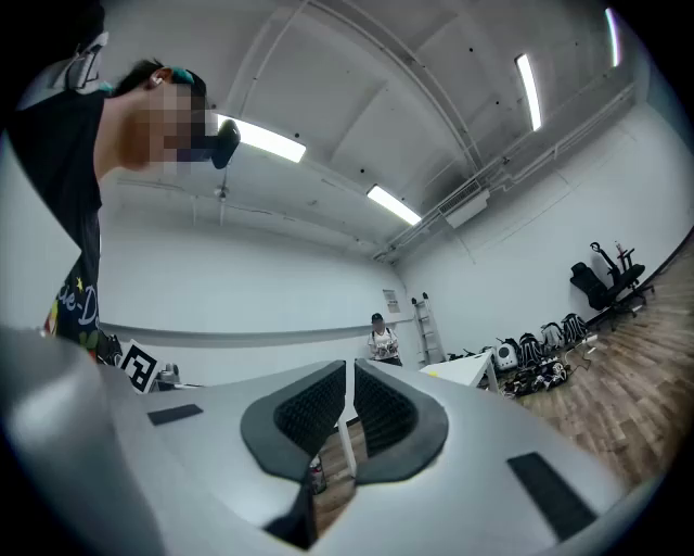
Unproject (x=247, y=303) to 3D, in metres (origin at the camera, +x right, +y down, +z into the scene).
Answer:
(-1.248, 0.330, 1.848)

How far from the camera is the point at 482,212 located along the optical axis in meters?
2.772

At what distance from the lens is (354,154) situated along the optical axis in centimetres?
203.6

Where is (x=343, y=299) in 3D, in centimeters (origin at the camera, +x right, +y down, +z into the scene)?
(-8.0, 38.4, 282.6)

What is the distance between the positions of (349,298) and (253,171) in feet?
8.169

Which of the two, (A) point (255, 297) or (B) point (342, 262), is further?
(B) point (342, 262)

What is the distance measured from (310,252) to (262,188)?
1310mm

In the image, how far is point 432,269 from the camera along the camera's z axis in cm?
363.4

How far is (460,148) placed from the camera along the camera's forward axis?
2.008 metres

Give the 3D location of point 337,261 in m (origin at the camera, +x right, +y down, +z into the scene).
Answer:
(-0.196, -0.313, 3.197)

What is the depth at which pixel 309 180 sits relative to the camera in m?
2.170

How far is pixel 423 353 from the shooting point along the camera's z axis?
11.001 feet

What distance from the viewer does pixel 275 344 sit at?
1891mm

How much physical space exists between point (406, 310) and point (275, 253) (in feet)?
10.232

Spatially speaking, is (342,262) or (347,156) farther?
(342,262)

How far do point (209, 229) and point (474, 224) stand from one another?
4.831 m

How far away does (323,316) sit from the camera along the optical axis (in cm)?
243.2

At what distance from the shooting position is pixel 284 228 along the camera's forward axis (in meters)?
2.573

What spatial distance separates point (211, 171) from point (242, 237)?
3.393ft

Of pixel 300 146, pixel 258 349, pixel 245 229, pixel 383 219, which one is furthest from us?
pixel 383 219

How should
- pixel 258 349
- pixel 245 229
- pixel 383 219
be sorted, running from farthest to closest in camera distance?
pixel 383 219 > pixel 245 229 > pixel 258 349

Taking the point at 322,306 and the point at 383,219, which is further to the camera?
the point at 383,219

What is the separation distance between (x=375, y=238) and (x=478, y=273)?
2335 millimetres
